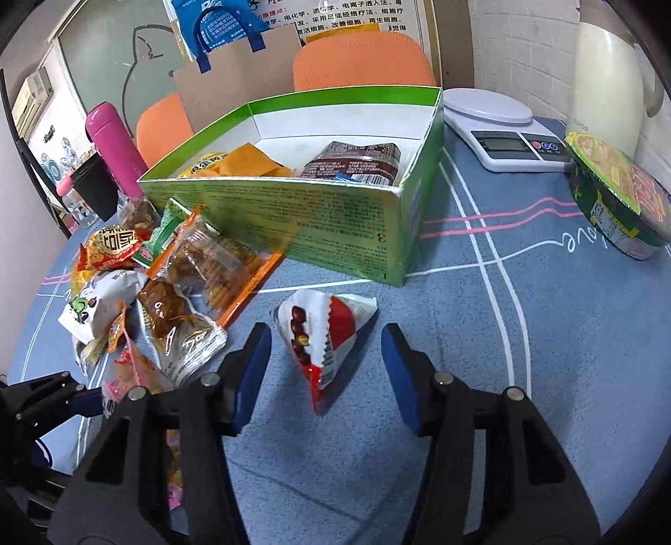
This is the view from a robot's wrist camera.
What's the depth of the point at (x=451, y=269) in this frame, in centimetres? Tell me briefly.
The z-distance from the camera to the point at (x=451, y=269) is 14.7 cm.
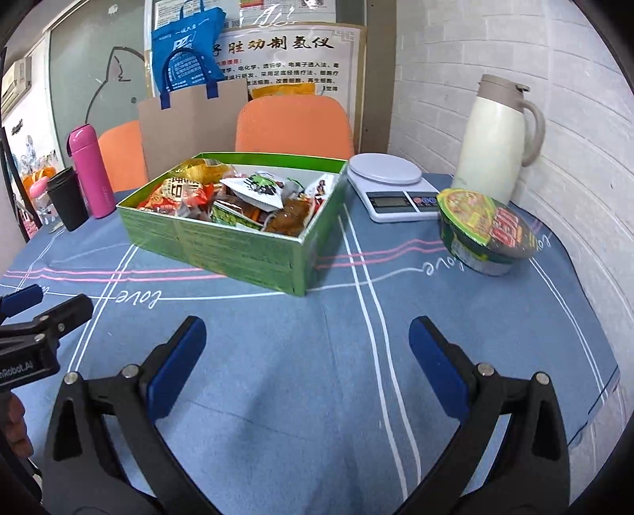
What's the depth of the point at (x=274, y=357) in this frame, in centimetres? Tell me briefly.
The z-distance from the camera to the point at (x=274, y=357) is 18.3 cm.
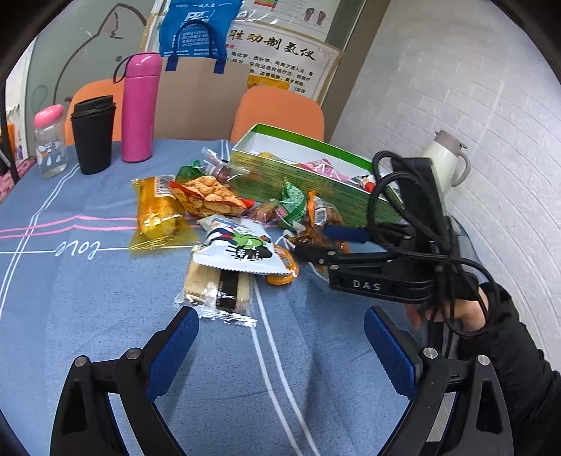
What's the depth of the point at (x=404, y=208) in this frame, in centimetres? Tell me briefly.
The z-distance from the camera to the point at (x=404, y=208) is 12.6 cm.
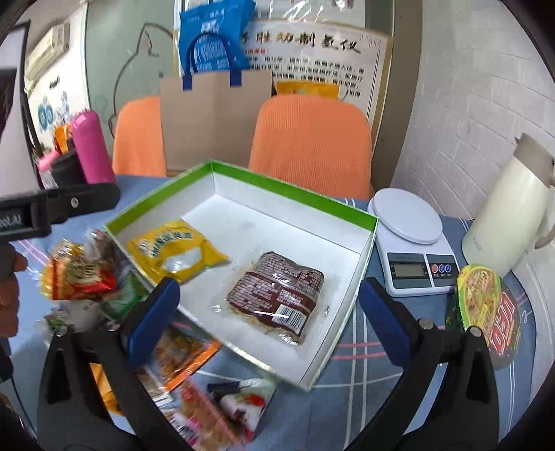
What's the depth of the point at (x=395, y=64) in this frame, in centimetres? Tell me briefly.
The z-distance from the camera to the point at (x=395, y=64) is 57.9 cm.
